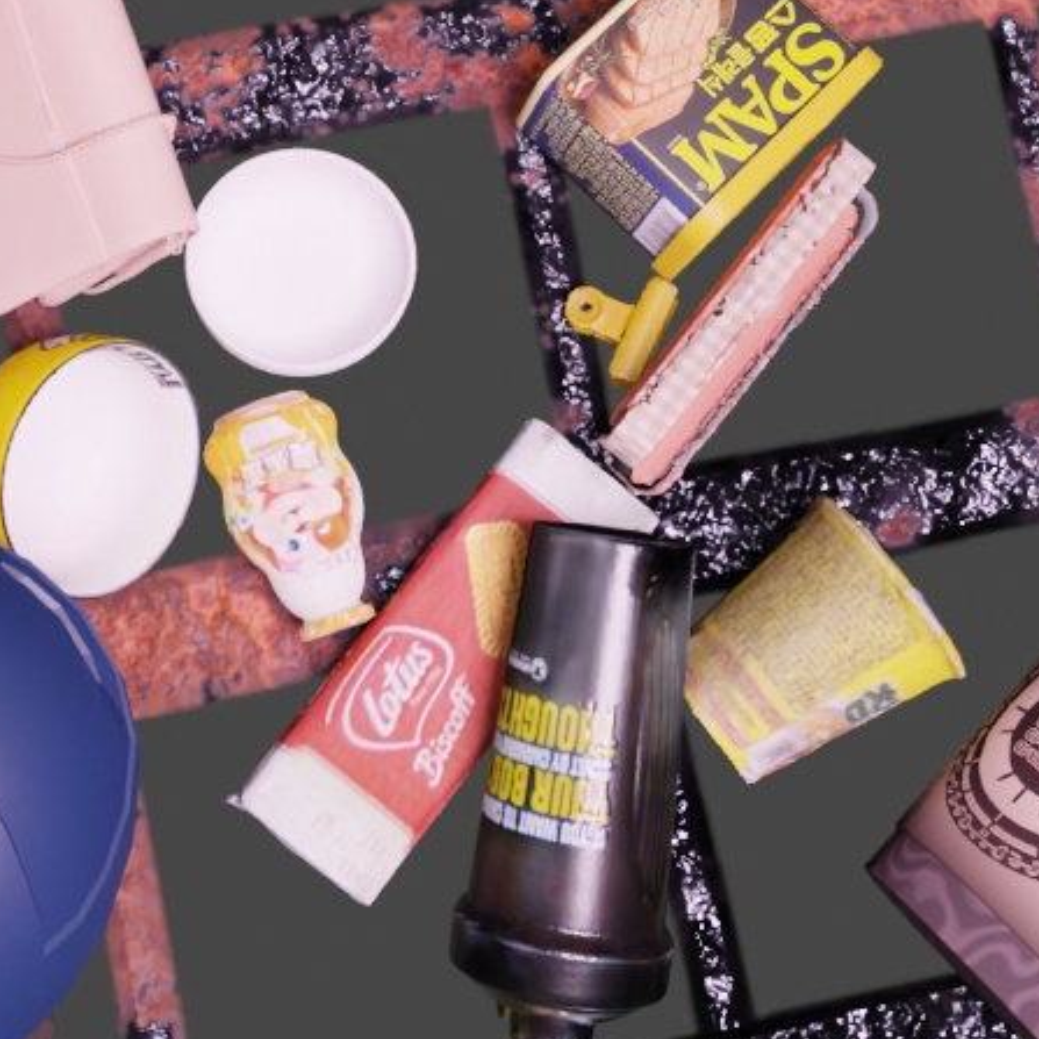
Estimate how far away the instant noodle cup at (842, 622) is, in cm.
95.3
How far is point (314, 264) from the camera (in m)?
0.96
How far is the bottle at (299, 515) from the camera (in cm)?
96.7
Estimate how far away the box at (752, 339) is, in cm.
98.9
